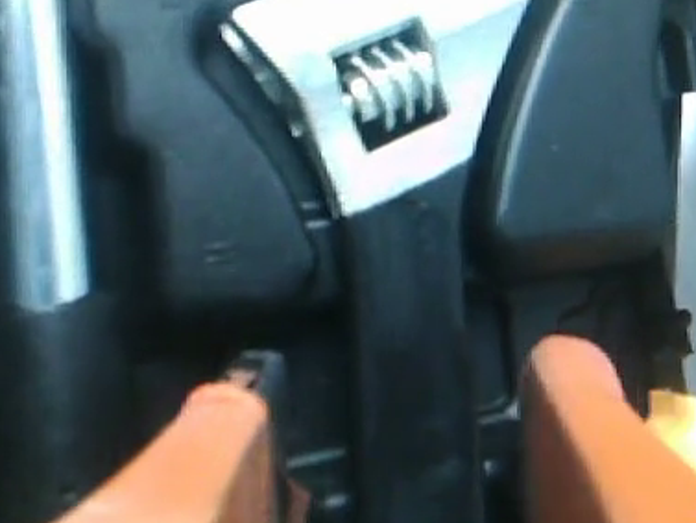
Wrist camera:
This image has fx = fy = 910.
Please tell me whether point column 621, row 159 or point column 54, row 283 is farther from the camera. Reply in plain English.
I'd go with point column 621, row 159.

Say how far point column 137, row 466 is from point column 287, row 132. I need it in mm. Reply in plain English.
My estimate is 55 mm.

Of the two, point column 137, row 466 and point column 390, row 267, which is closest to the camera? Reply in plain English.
It looks like point column 137, row 466 is nearer.

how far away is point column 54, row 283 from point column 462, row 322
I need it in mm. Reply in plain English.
Just about 56 mm.

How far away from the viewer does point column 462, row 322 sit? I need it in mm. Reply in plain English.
Estimated at 134 mm.

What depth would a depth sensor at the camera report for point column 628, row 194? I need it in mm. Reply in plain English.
I'd estimate 139 mm.

